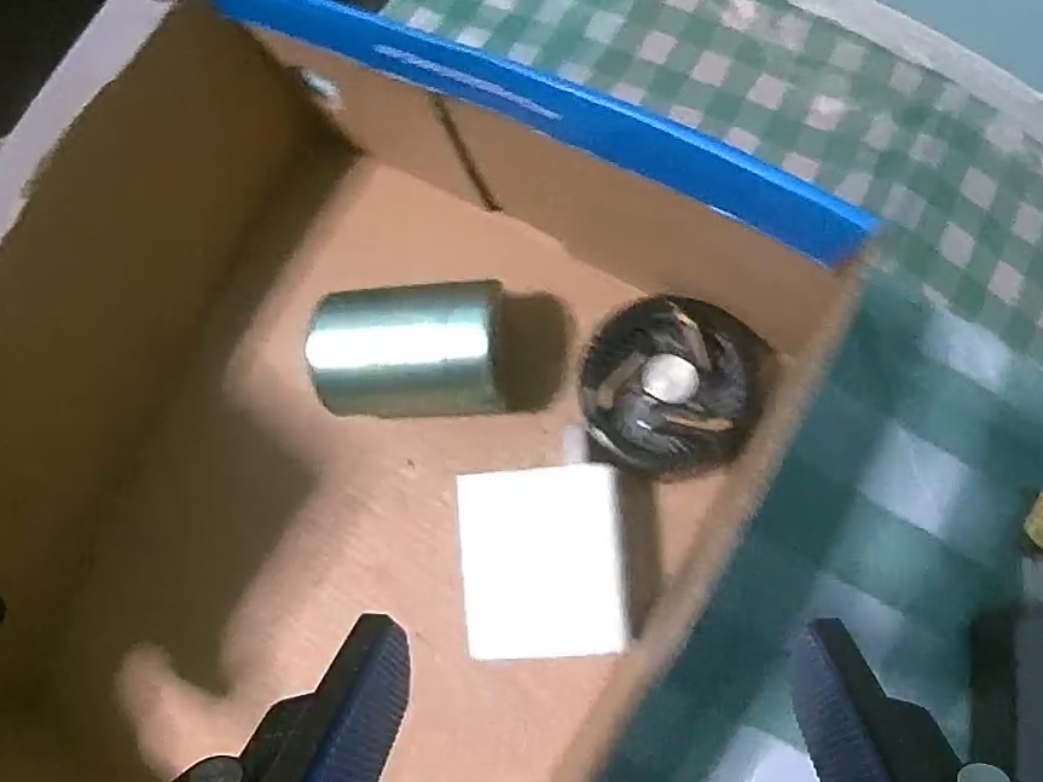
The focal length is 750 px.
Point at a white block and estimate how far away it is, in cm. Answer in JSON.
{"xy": [544, 581], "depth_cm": 22.2}
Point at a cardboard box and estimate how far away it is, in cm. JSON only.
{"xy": [128, 456], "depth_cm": 26.8}
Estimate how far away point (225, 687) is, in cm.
25.3
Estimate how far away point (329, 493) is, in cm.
26.2
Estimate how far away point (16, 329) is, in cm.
18.8
